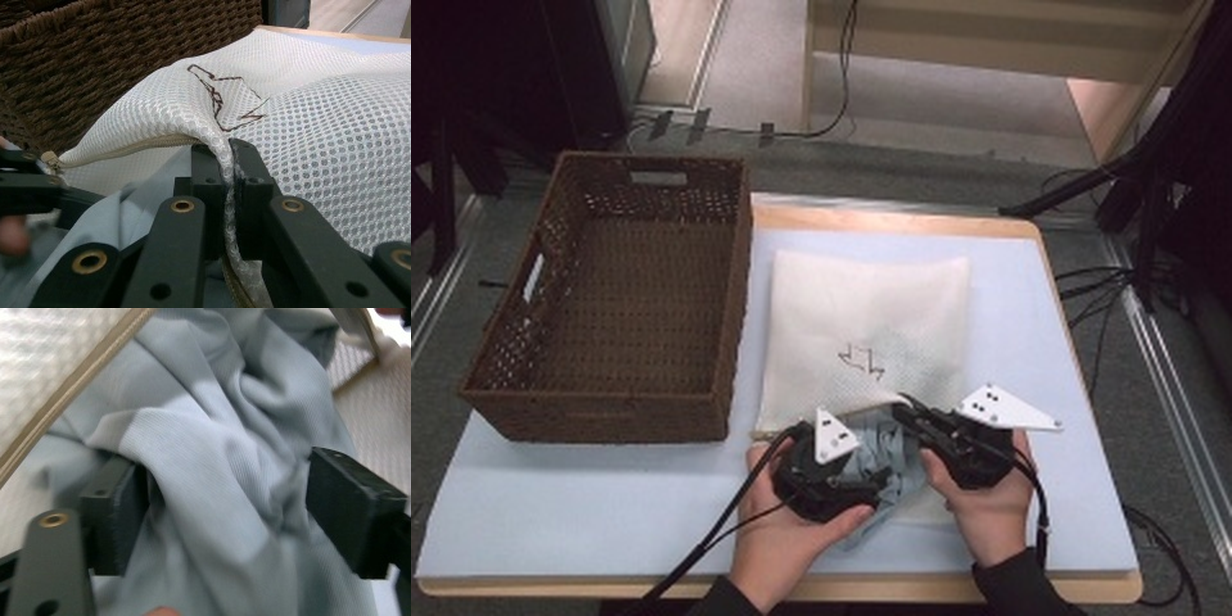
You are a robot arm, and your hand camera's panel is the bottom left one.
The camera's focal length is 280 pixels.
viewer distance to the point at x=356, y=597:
8.8 cm
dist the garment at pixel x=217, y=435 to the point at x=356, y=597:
6.7 cm
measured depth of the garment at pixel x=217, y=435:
9.0 cm
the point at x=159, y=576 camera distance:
9.3 cm
